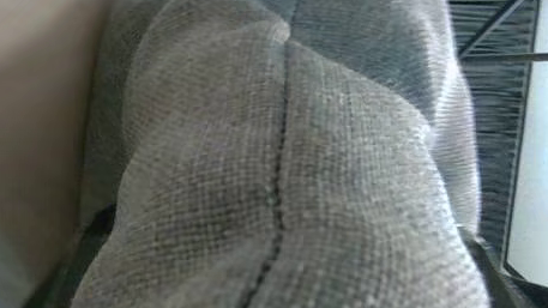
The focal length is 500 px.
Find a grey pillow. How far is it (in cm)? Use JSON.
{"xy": [287, 176], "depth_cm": 6.0}
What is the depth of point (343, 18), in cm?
8.9
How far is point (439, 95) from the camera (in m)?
0.092
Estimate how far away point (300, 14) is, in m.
0.088
